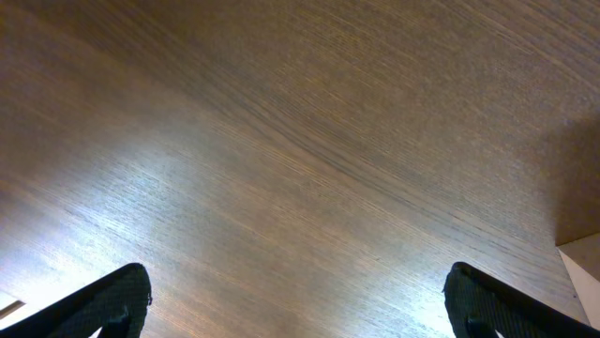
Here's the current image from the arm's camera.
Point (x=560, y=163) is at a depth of 0.27 metres.
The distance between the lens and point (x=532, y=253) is 0.30 metres.
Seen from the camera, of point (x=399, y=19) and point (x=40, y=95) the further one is point (x=40, y=95).
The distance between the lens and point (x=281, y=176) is 0.31 metres.
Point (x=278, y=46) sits 0.27 metres from the camera.
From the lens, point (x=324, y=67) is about 0.27 metres away.
